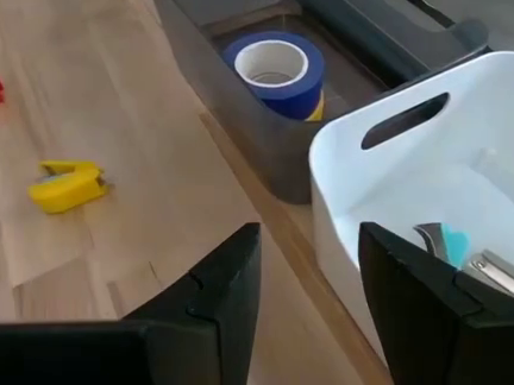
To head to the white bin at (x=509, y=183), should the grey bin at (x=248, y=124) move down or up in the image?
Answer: Down
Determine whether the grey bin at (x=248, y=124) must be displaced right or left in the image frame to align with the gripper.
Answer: Right
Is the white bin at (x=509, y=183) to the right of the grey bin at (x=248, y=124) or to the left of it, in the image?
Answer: Right
